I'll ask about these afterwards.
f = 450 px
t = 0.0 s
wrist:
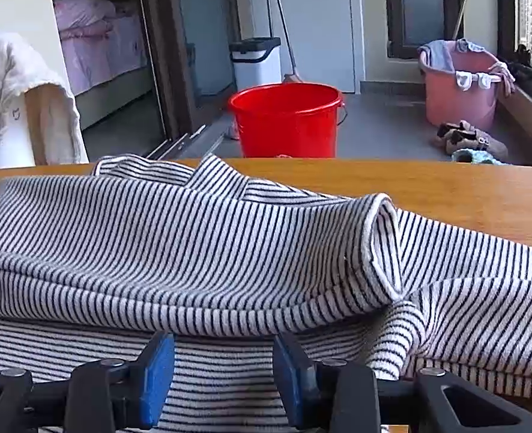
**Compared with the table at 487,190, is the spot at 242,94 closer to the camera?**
Nope

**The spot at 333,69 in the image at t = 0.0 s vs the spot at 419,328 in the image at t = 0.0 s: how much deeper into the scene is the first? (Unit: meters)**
2.26 metres

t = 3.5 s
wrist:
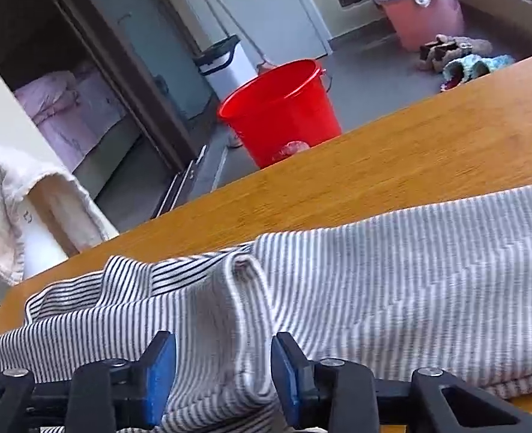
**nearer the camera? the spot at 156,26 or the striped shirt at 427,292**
The striped shirt at 427,292

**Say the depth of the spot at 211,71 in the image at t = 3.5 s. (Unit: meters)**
1.94 metres

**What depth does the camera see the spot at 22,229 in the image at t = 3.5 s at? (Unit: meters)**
0.48 metres

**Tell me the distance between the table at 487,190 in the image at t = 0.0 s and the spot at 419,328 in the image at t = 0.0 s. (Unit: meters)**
0.20 metres

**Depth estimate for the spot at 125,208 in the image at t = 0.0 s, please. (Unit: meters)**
0.23 metres

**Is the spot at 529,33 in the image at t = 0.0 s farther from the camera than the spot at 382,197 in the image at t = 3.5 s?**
Yep

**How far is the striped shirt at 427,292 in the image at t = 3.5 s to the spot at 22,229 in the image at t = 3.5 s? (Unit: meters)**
0.48 metres

